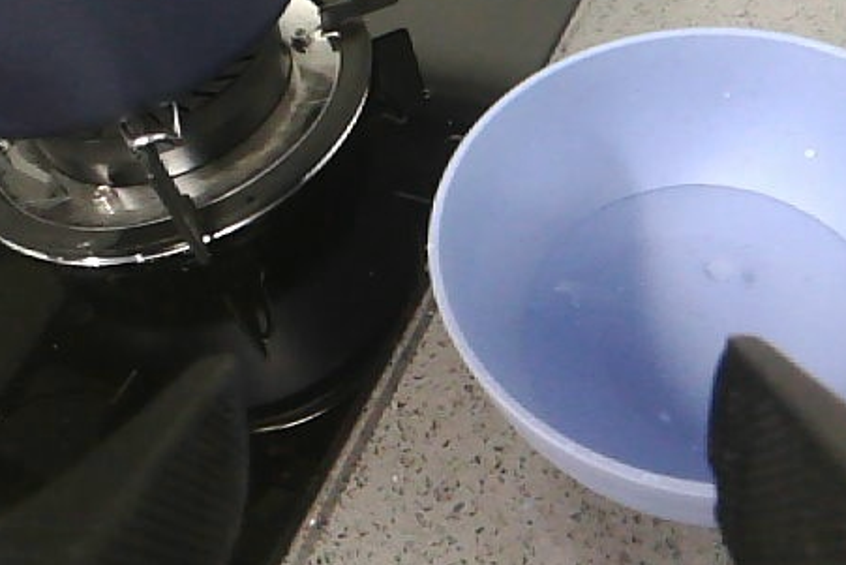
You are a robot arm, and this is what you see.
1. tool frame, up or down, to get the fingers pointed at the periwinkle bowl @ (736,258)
down
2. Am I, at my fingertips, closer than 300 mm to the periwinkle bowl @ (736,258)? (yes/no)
yes
